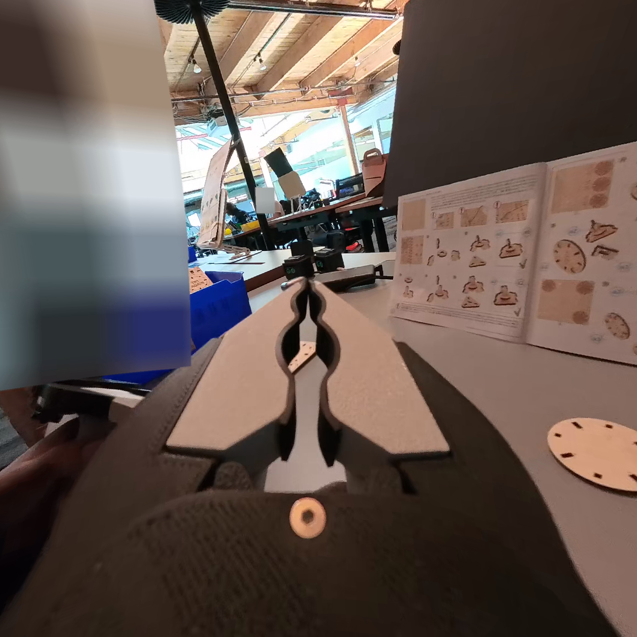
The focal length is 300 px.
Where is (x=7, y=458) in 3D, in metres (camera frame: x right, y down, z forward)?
(-1.868, 0.835, 1.786)

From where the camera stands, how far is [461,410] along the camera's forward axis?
0.075 meters

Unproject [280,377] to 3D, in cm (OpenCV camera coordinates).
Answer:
(-1.0, 1.6, 8.2)

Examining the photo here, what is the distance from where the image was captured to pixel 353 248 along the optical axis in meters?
3.212

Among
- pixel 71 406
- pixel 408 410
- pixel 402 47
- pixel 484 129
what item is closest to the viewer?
pixel 408 410

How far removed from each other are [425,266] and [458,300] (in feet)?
0.212

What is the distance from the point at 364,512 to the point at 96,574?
41mm

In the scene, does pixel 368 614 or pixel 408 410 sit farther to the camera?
pixel 408 410

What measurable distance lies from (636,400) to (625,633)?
0.493ft

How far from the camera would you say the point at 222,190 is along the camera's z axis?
3.948 feet

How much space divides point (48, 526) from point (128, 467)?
0.885ft

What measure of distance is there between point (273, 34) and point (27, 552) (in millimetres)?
6258

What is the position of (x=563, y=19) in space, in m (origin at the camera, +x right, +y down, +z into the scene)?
(0.226, -0.277, 0.277)

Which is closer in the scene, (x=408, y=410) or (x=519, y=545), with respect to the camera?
(x=519, y=545)

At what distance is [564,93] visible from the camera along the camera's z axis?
0.279 m

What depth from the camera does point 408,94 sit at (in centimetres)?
42.0

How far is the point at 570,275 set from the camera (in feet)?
0.883

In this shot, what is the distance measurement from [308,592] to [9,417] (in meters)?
2.095

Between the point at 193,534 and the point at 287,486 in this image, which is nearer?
the point at 193,534

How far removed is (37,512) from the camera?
21.8cm

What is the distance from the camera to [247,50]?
441.5 cm

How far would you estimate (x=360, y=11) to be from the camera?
3.966 meters

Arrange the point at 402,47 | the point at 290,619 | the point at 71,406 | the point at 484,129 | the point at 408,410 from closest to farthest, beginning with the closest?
the point at 290,619
the point at 408,410
the point at 71,406
the point at 484,129
the point at 402,47
